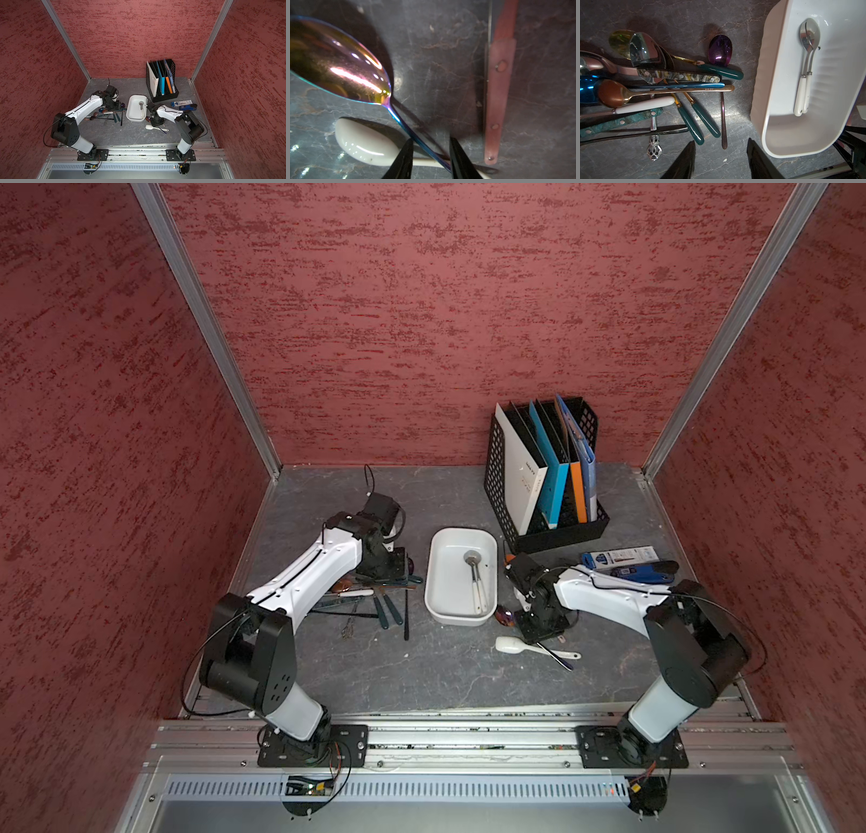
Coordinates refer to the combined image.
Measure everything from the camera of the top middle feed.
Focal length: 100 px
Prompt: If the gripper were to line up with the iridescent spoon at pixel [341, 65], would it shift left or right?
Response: left

